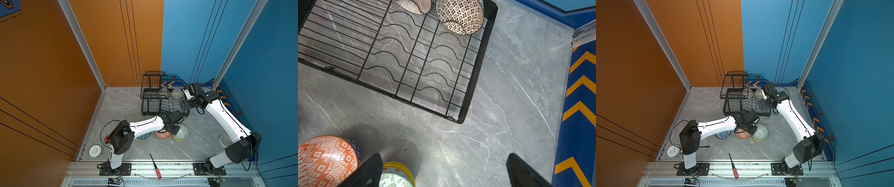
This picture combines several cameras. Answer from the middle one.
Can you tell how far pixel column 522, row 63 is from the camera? 37.2cm.
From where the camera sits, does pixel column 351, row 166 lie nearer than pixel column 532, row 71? Yes.
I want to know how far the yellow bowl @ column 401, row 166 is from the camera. 25.9cm.
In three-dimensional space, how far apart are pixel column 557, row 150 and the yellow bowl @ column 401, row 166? 49.2cm.
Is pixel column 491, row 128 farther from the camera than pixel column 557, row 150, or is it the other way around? Pixel column 557, row 150.
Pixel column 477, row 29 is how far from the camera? 30.3cm.
